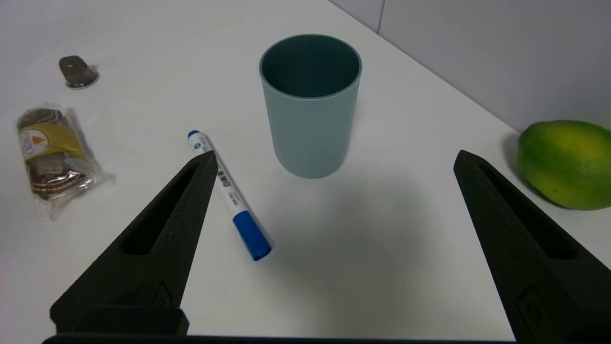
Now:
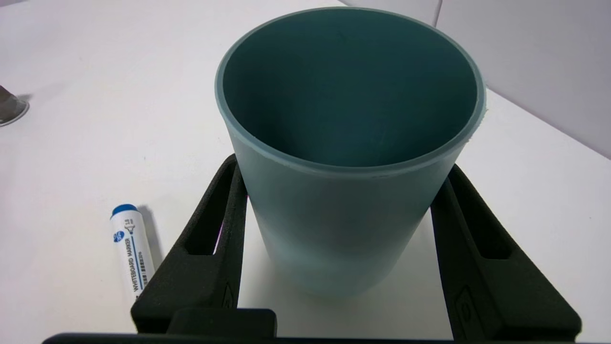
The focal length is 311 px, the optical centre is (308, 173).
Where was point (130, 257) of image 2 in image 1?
hidden
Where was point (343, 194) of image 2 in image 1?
[327, 95]
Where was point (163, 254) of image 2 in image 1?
[222, 156]
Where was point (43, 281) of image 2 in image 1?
[154, 172]
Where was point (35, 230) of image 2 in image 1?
[138, 147]
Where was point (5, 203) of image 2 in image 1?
[112, 133]
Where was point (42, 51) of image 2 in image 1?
[91, 29]
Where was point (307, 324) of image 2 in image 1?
[308, 185]
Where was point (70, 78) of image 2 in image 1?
[122, 50]
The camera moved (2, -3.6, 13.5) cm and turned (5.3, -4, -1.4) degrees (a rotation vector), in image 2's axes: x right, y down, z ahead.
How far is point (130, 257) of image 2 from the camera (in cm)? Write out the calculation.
Match in image 1: hidden, so can't triangulate
Depth by eye ≈ 16.1 cm
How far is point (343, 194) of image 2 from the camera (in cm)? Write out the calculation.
Match in image 1: (327, 95)
Lens distortion: small
Without the rotation = (327, 95) rotated by (-5.3, 4, 1.4) degrees = (350, 125)
Parallax in y = 125 - 194 = -69 px
Pixels from centre = 125 - 173 = -48 px
Depth = (focal length × move down - pixels from centre × move ahead) / parallax = (311 × (-3.6) - (-48) × 13.5) / (-69) = (-1119.6 - (-648)) / (-69) = -471.6 / (-69) = 6.8 cm
